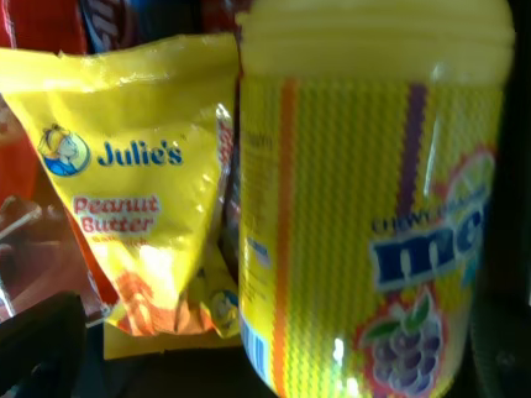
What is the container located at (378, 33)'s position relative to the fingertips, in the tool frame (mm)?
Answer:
right 18; up 65; back 1
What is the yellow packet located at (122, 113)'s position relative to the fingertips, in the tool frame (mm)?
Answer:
left 40; up 42; forward 29
